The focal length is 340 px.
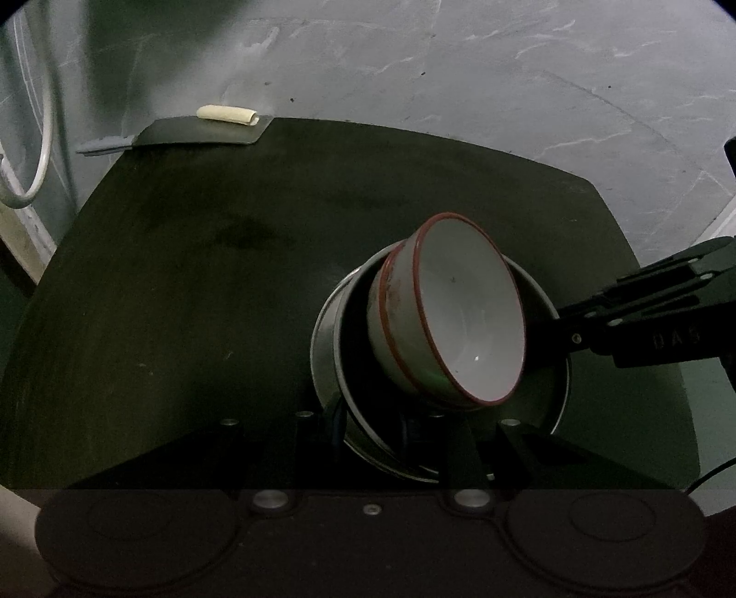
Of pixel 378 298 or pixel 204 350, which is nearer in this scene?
pixel 378 298

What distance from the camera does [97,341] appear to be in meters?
0.216

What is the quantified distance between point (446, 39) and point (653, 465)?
51.9 cm

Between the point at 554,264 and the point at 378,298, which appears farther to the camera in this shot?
the point at 554,264

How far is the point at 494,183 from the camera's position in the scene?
39.5cm

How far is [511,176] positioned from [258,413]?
0.412 m

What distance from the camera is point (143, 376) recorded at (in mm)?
213

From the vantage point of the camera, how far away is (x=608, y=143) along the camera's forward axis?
1.358 feet

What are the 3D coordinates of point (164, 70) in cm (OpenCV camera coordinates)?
(-28.1, -32.1, 30.4)

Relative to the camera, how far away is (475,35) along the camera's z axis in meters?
0.302

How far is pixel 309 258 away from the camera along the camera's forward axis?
0.290m

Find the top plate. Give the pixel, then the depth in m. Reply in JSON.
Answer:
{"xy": [356, 368], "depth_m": 0.145}

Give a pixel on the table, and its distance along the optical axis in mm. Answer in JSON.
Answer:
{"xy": [183, 299], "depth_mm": 250}

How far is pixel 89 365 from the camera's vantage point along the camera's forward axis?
206mm

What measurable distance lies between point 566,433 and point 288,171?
1.215ft

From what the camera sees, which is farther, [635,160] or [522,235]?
[635,160]

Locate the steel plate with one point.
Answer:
(320,340)

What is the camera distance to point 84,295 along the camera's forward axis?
0.761 feet

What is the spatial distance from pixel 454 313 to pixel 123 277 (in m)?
0.281

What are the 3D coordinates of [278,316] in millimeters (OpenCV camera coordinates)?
(-76, 3, 258)
